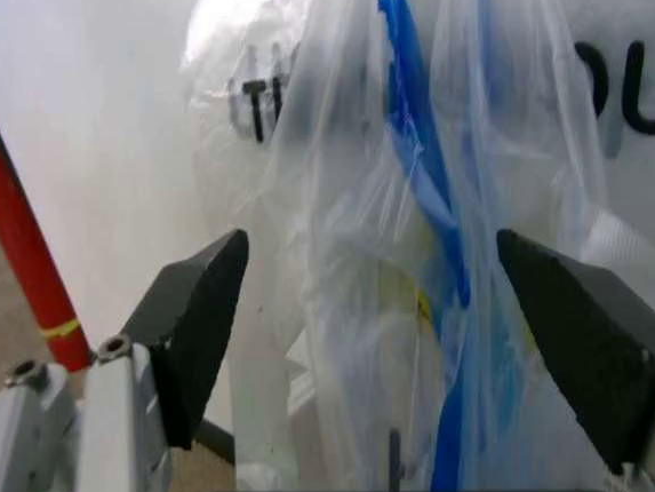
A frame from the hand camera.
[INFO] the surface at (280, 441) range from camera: 31 centimetres
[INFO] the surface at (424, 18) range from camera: 19 centimetres
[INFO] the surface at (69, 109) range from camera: 51 centimetres
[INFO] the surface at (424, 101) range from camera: 19 centimetres
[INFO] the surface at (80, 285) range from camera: 72 centimetres
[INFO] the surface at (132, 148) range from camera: 46 centimetres
